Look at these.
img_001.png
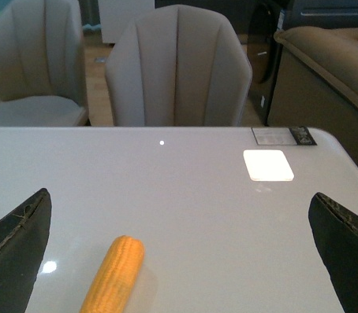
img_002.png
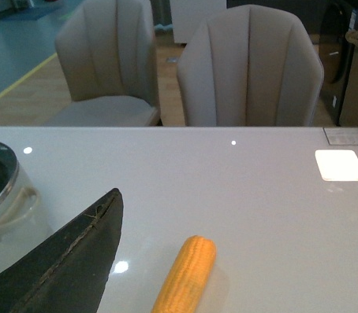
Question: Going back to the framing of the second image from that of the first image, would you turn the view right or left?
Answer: left

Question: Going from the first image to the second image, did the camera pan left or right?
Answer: left

